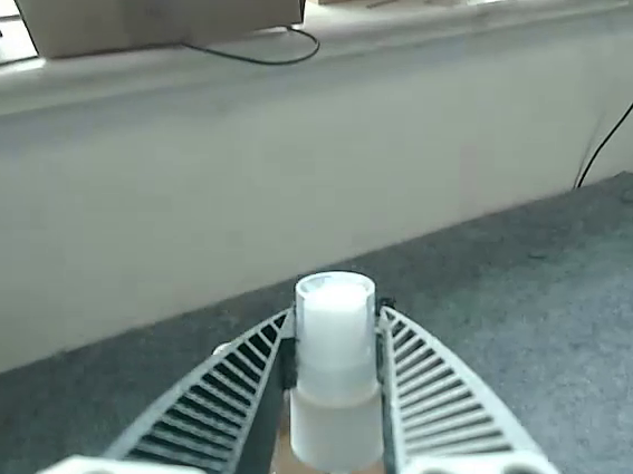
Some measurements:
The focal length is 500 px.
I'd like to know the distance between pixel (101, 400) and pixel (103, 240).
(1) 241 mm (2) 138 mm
(2) 138 mm
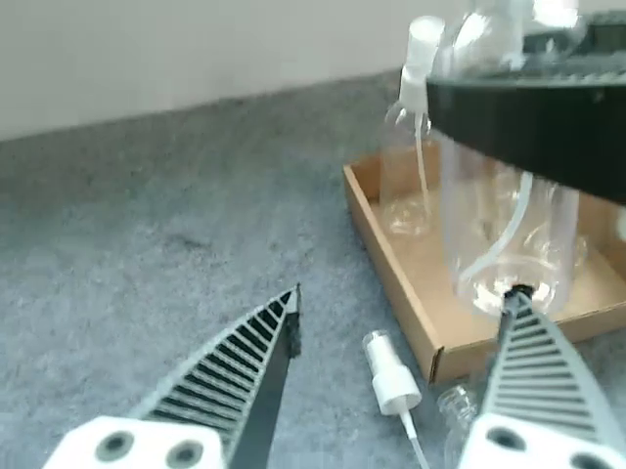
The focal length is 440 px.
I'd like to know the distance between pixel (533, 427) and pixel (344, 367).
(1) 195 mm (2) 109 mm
(1) 195 mm
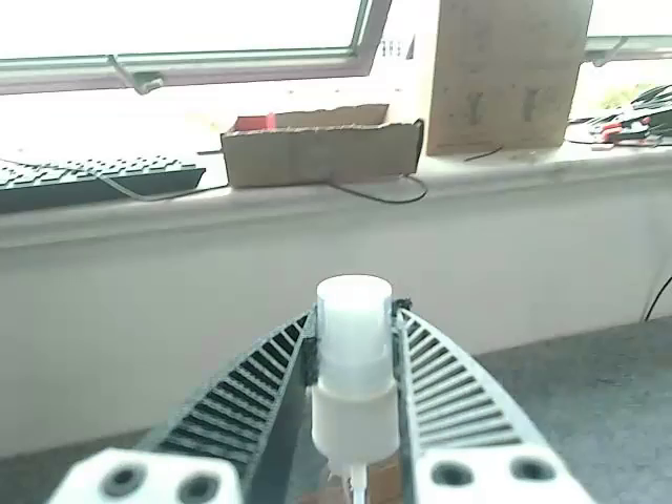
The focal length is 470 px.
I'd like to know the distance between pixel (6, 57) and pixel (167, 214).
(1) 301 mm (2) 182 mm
(1) 301 mm
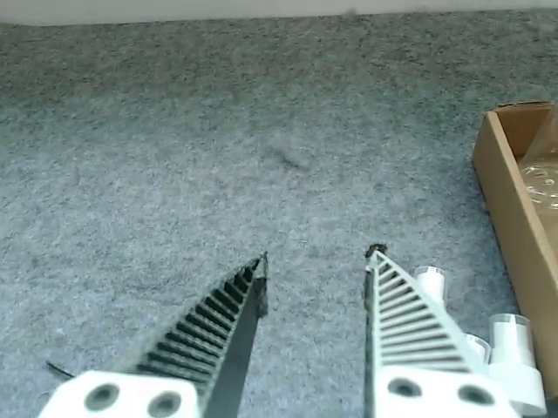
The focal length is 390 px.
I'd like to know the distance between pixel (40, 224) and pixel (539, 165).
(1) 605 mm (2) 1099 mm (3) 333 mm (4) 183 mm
(3) 333 mm
